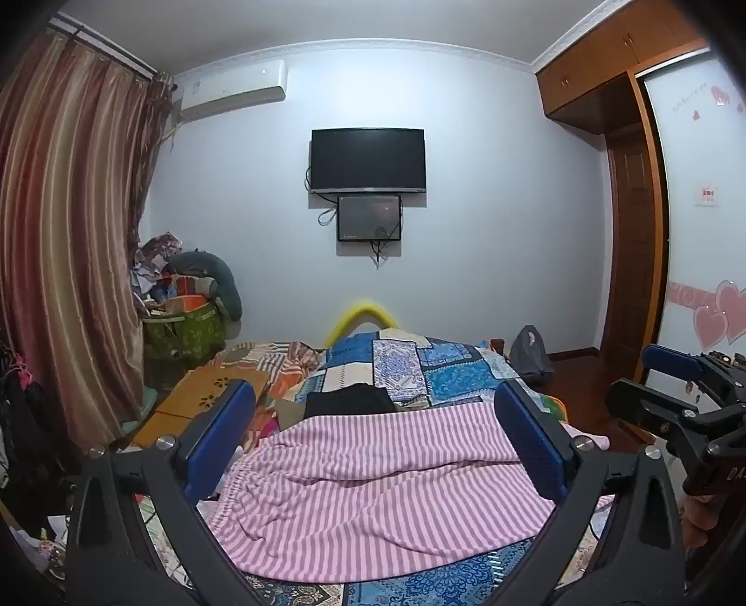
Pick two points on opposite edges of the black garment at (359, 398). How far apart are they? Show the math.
True size ≈ 22.0 cm
Edges: (306, 402), (389, 397)
Size in the image = √((389 - 306)² + (402 - 397)²) = 83 px
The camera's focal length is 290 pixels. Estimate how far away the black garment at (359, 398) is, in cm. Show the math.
Depth = focal length · true size / size in the image = 290 · 22.0 / 83 = 76.9 cm
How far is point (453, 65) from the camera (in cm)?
152.0
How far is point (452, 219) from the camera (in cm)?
179.3
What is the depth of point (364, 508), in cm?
36.3
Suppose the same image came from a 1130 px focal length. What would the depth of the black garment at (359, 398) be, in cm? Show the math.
Depth = focal length · true size / size in the image = 1130 · 22.0 / 83 = 299.5 cm
